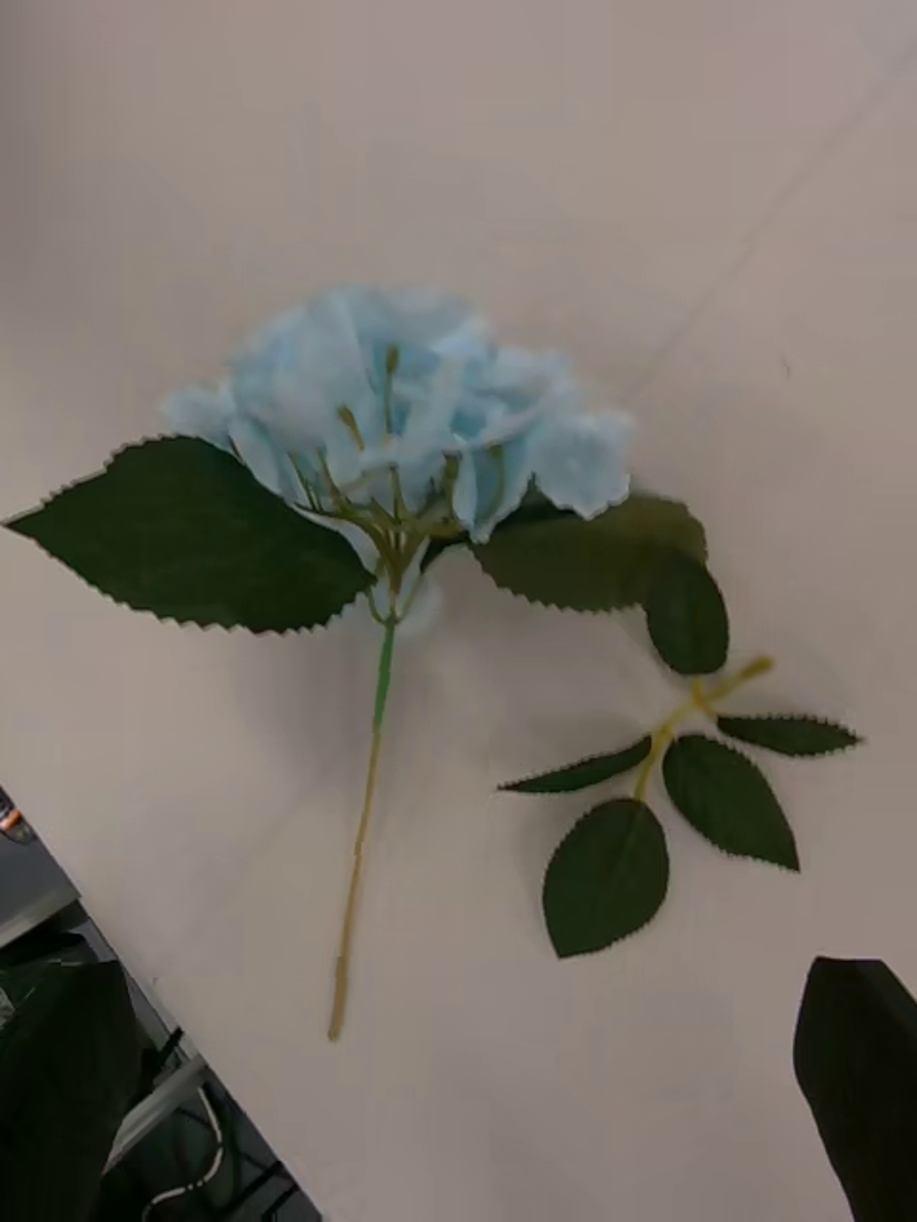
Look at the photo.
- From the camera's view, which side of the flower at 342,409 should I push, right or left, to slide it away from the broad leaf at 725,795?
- Right
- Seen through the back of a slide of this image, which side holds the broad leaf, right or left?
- Left
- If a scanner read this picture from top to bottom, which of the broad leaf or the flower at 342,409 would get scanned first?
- The flower
